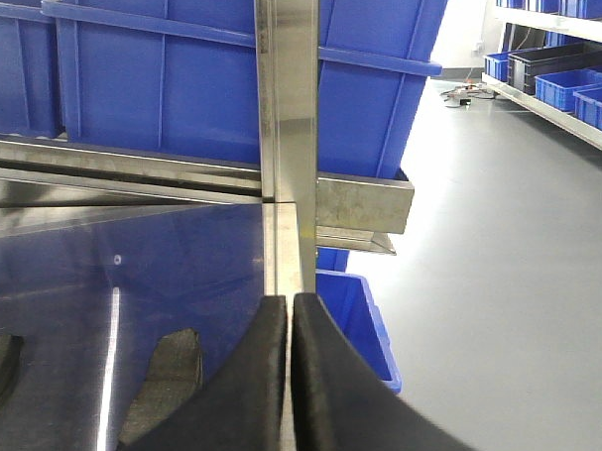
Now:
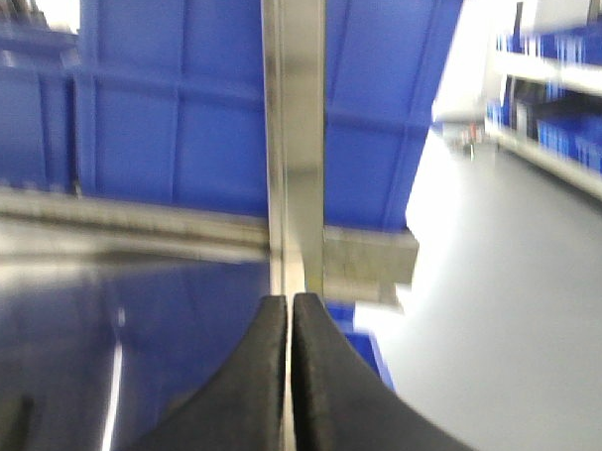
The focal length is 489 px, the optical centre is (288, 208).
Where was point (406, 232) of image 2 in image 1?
[400, 176]
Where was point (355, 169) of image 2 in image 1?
[349, 114]
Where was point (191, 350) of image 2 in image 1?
[184, 291]
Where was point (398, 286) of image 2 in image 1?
[391, 233]
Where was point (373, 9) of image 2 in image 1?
out of view
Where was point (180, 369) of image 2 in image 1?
[173, 308]
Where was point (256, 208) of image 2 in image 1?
[248, 154]
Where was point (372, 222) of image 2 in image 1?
[366, 169]
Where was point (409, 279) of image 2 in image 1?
[402, 225]
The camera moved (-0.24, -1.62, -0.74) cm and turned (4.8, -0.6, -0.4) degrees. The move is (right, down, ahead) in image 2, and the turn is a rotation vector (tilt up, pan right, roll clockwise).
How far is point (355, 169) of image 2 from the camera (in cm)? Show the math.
In image 1: (349, 114)
Lens distortion: small
Without the rotation = (349, 114) rotated by (-4.8, 0.6, 0.4) degrees = (354, 156)
Shift in y = 156 − 169 = -13 px
Pixels from centre = 156 − 208 = -52 px
Depth = (focal length × move down − pixels from centre × move ahead) ÷ shift = (489 × (-1.62) − (-52) × (-0.74)) ÷ (-13) = (-792.18 − 38.48) ÷ (-13) = -830.66 ÷ (-13) = 63.9 cm
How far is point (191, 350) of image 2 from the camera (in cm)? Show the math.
In image 1: (184, 291)
Lens distortion: small
Without the rotation = (184, 291) rotated by (-4.8, 0.6, 0.4) degrees = (187, 333)
Shift in y = 333 − 350 = -17 px
Pixels from centre = 333 − 208 = 125 px
Depth = (focal length × move down − pixels from centre × move ahead) ÷ shift = (489 × (-1.62) − 125 × (-0.74)) ÷ (-17) = (-792.18 − (-92.5)) ÷ (-17) = -699.68 ÷ (-17) = 41.2 cm
